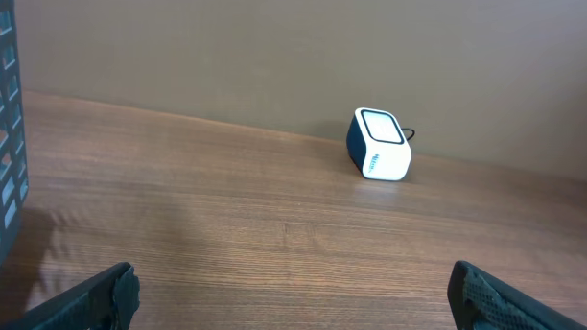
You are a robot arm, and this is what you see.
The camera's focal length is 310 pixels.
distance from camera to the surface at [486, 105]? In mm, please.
675 millimeters
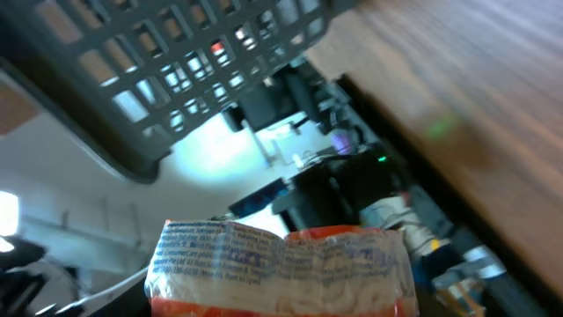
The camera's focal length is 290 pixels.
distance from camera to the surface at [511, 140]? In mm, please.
190 millimeters
